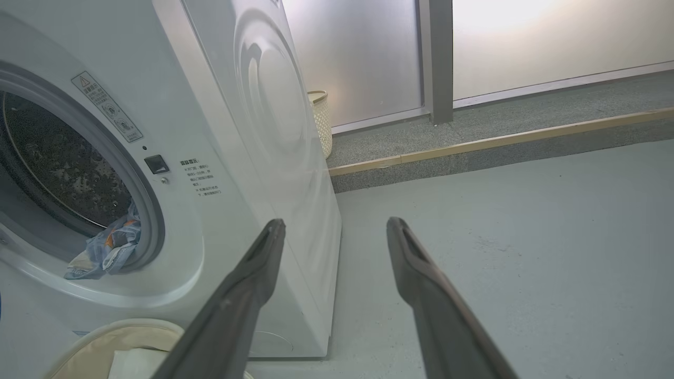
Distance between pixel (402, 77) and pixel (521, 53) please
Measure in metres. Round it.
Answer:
0.51 m.
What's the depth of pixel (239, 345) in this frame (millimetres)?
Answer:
69 mm.
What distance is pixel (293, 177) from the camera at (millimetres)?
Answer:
500 mm.
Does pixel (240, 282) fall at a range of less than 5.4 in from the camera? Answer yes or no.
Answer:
Yes.
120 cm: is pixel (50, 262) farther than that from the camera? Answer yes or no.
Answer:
No.
